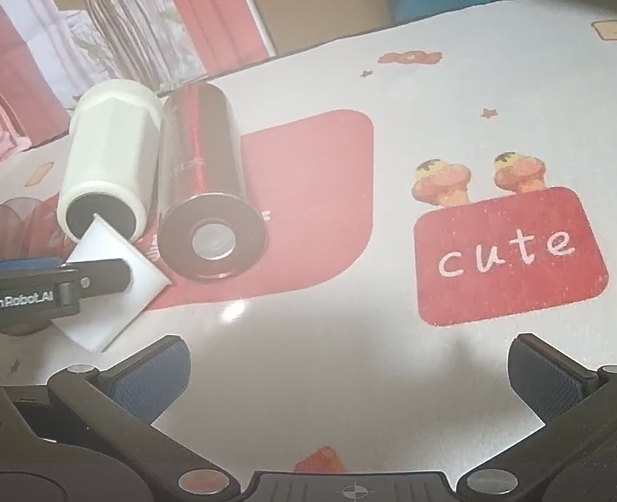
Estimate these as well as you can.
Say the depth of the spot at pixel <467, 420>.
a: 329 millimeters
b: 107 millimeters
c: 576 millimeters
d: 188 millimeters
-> d
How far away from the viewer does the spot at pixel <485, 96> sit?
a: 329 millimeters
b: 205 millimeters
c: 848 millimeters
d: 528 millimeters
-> a
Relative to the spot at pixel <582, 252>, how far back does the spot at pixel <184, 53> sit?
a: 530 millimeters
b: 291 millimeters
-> a
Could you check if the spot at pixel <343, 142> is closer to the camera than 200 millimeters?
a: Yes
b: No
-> b
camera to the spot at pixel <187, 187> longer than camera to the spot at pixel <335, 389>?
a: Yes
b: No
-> a
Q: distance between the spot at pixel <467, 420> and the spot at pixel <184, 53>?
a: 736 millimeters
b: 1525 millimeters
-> a
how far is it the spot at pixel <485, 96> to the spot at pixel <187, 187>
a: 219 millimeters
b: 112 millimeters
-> a
